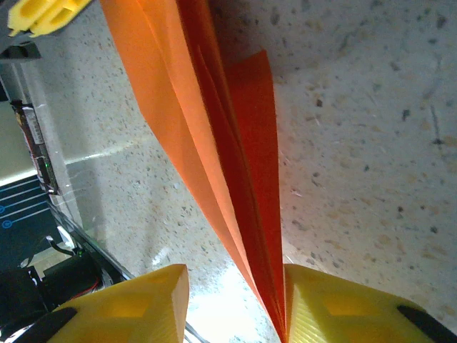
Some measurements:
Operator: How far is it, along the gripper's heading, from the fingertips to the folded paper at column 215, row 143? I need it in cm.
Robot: For the fingertips to be even with the folded paper at column 215, row 143, the arm must advance 1.5 centimetres.
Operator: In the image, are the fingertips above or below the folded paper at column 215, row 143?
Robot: The fingertips appear below the folded paper at column 215, row 143 in the image.
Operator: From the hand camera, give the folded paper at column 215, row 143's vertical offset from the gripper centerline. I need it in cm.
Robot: In the tool frame, the up-or-down offset from the tool line to the folded paper at column 215, row 143 is 4.2 centimetres up.
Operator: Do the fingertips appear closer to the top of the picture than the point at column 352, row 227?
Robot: No.
